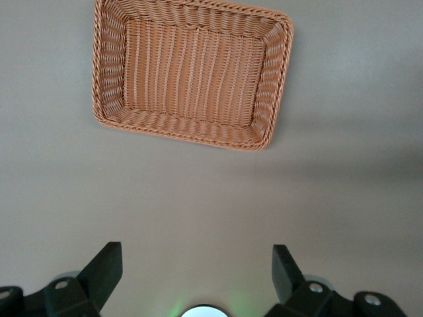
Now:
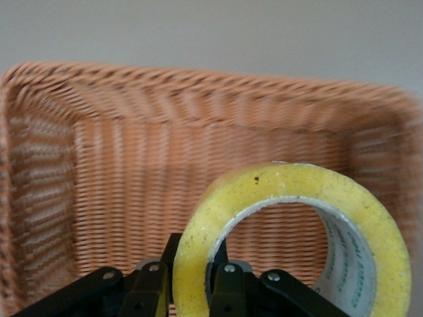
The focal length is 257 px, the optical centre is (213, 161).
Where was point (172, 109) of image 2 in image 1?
[178, 17]
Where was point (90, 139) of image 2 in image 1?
[133, 31]
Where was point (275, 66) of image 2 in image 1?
out of view
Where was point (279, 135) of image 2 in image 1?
[231, 38]
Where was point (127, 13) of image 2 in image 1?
out of view
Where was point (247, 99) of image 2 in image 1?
[215, 13]
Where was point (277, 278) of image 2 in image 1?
on the gripper
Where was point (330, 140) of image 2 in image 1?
[255, 43]
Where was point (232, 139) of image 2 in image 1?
[207, 38]
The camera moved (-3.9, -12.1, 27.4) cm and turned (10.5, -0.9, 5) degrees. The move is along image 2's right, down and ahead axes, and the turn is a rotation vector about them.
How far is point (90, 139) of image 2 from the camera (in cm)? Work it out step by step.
Match in image 1: (133, 31)
Lens distortion: small
Corrected for the turn = (133, 31) rotated by (-10.5, 0.9, -5) degrees = (134, 93)
Disparity in y = 93 − 139 = -46 px
Pixels from centre = 93 − 161 = -68 px
Depth = (focal length × move down − pixels from centre × move ahead) ÷ disparity = (257 × (-12.1) − (-68) × 27.4) ÷ (-46) = (-3109.7 − (-1863.2)) ÷ (-46) = -1246.5 ÷ (-46) = 27.1 cm
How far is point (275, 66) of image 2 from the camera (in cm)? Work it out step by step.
Match in image 1: out of view, so can't triangulate
Depth by eye ≈ 25.4 cm
